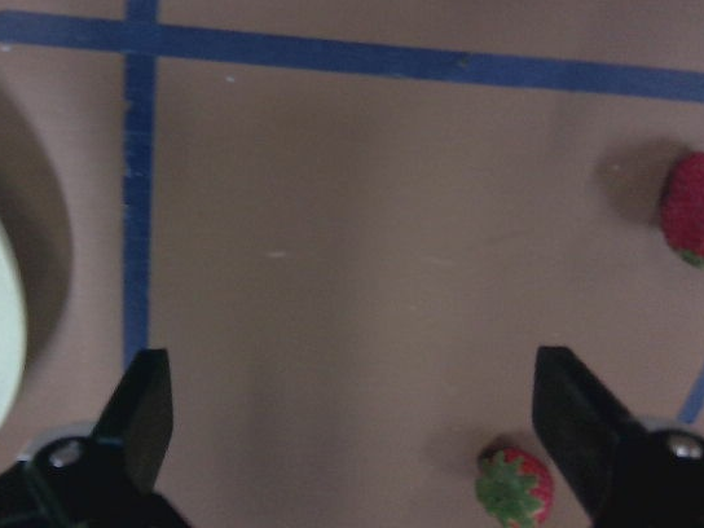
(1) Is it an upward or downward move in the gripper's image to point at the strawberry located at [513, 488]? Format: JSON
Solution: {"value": "down"}
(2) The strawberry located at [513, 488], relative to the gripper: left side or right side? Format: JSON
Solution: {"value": "right"}
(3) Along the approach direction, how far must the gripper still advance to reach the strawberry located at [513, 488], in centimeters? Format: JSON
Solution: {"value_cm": 7.6}
